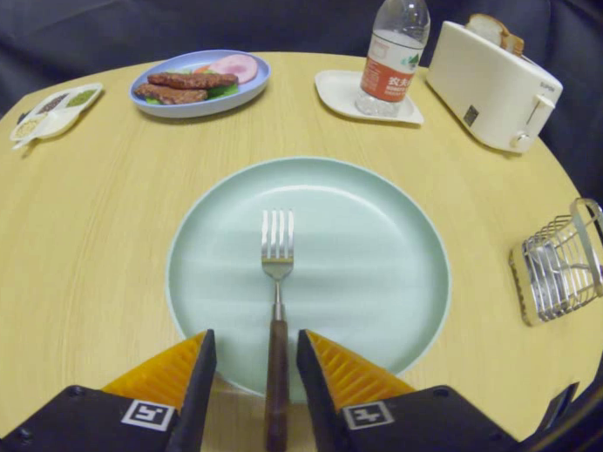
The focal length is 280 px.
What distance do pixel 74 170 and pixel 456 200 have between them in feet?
1.468

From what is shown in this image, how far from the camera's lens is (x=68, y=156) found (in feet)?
0.850

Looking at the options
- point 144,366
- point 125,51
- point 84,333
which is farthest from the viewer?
point 125,51

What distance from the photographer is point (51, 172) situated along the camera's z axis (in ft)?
0.795

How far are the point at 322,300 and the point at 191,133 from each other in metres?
0.257

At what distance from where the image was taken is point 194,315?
17.4 cm

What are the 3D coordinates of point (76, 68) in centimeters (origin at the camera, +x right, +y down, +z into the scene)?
(-54.6, -46.1, 41.4)

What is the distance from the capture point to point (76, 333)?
0.157 meters

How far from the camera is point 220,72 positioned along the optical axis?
36.8 cm

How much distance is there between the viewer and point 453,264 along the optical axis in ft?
0.772

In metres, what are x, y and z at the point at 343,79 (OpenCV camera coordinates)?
(0.079, -0.272, 0.399)

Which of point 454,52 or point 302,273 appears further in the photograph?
point 454,52

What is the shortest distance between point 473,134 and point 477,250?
21.2 centimetres

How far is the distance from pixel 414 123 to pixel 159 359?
41.4 cm

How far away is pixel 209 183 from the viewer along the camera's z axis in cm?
25.9

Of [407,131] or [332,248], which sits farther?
[407,131]

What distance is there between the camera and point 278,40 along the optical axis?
50.6 centimetres

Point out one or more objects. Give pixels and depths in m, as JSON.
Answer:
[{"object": "fork", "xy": [277, 306], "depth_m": 0.177}, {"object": "plate", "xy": [374, 263], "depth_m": 0.221}]
